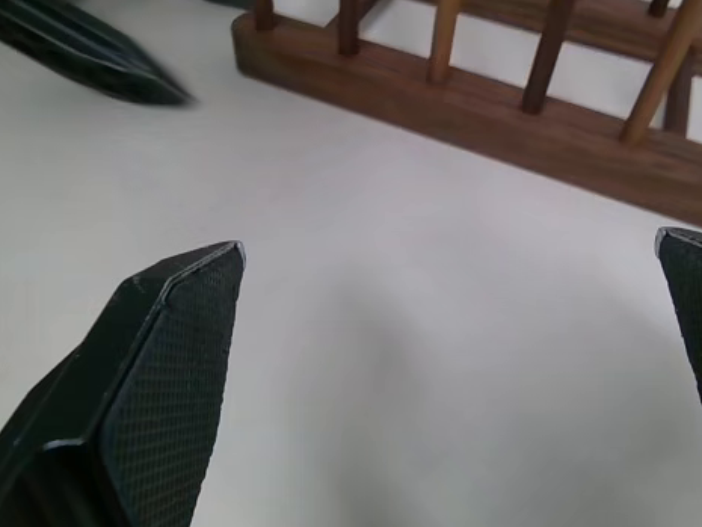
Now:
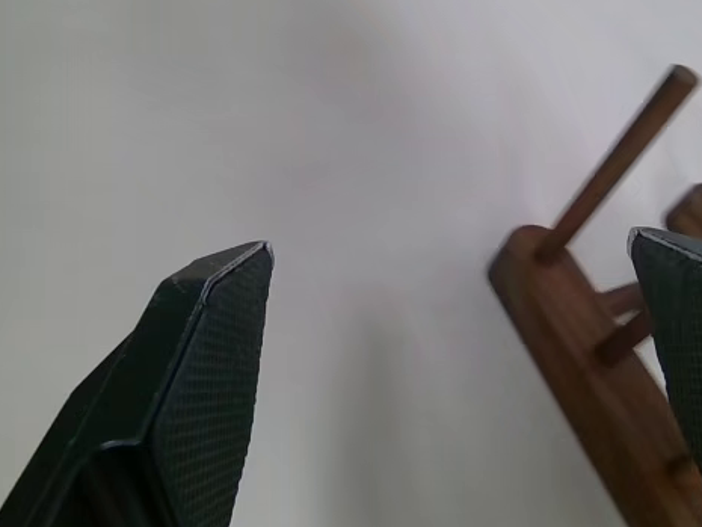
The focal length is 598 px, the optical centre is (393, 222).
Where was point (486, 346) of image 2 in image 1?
[342, 176]
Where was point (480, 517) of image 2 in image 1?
[362, 293]
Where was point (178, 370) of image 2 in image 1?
on the gripper
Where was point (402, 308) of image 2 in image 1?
[257, 168]
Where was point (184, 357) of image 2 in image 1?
on the gripper
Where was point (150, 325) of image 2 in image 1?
on the gripper
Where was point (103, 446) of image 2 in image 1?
on the gripper
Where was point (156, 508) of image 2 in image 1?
on the gripper
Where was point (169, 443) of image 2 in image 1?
on the gripper
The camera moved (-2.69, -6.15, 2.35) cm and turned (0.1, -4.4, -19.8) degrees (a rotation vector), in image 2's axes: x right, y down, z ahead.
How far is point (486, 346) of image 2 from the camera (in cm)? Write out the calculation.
Same point in image 1: (342, 176)
Lens distortion: small
Corrected for the turn = (342, 176) rotated by (-0.1, 4.4, 19.8) degrees = (405, 170)
Disparity in y = 170 - 346 = -176 px
Pixels from centre = 170 - 222 = -52 px
Depth = (focal length * move down - pixels from centre * move ahead) / disparity = (598 * (-6.15) - (-52) * 2.35) / (-176) = (-3677.7 - (-122.2)) / (-176) = -3555.5 / (-176) = 20.2 cm
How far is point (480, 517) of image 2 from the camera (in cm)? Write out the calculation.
Same point in image 1: (362, 293)
Lens distortion: small
Corrected for the turn = (362, 293) rotated by (-0.1, 4.4, 19.8) degrees = (385, 287)
Disparity in y = 287 - 517 = -230 px
Pixels from centre = 287 - 222 = 65 px
Depth = (focal length * move down - pixels from centre * move ahead) / disparity = (598 * (-6.15) - 65 * 2.35) / (-230) = (-3677.7 - 152.75) / (-230) = -3830.45 / (-230) = 16.7 cm
